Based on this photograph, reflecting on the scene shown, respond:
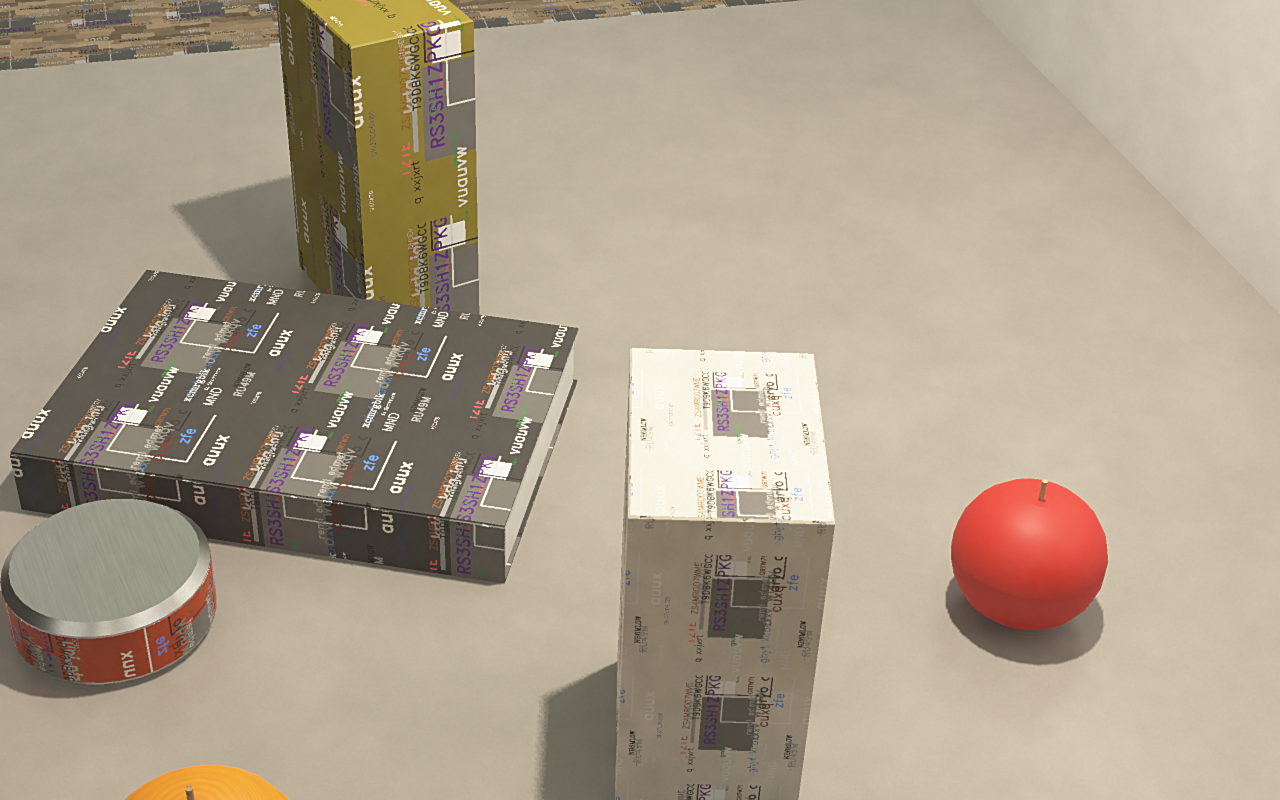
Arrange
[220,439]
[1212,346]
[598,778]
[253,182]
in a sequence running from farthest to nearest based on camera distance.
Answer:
[253,182]
[1212,346]
[220,439]
[598,778]

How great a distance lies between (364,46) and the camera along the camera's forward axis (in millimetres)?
844

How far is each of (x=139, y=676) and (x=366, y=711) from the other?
9.5 centimetres

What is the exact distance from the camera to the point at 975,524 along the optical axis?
2.535 ft

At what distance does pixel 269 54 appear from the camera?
1.21 metres

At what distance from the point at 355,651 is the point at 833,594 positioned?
0.21 metres

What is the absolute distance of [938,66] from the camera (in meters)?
1.23

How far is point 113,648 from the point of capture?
0.73 m

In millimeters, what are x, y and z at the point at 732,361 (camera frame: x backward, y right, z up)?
(-667, 34, 14)

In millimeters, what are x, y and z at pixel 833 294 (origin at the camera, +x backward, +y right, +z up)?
(-1002, 107, 58)

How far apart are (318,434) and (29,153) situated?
0.38 metres

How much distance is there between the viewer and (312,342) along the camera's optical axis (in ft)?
2.92

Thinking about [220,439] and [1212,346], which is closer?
[220,439]

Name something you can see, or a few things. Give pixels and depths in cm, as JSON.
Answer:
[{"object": "book", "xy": [310, 422], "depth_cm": 83.9}]

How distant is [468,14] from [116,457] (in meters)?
2.33

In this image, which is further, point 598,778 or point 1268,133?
point 1268,133

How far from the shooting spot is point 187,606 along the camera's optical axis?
0.75 m

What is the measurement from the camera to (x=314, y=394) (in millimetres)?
857
